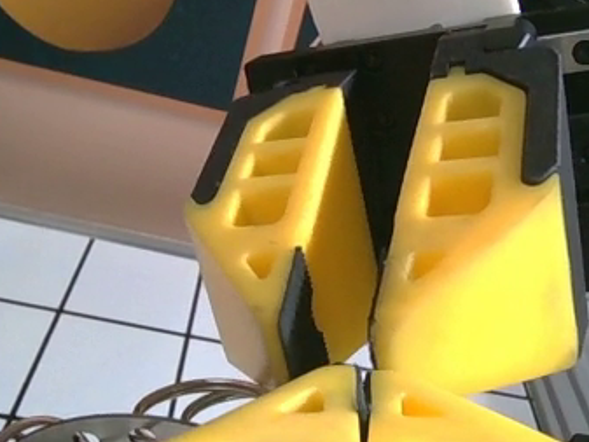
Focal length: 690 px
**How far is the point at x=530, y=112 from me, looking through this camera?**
~12 centimetres.

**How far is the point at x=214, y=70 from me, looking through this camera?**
~63 centimetres.

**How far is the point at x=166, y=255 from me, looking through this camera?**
~64 centimetres.

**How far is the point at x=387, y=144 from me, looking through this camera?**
~17 centimetres.

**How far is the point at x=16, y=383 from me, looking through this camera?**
~50 centimetres.

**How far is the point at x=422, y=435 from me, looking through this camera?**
~7 centimetres.

